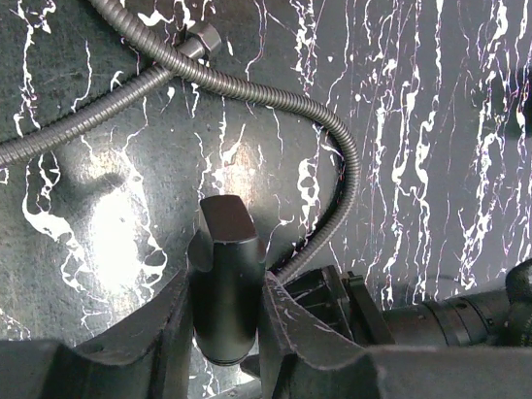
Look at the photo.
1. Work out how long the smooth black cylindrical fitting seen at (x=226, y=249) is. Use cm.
6.0 centimetres.
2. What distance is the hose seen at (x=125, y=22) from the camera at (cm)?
Somewhere near 22.9 centimetres.
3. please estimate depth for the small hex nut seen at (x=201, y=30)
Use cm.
Close to 24.9 centimetres.
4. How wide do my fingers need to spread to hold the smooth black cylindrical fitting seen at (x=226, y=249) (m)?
I'd say 0.023 metres.
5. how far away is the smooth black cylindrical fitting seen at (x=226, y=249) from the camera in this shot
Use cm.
About 10.6 centimetres.
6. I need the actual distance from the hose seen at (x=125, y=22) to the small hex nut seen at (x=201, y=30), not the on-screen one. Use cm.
Best guess: 4.9 centimetres.
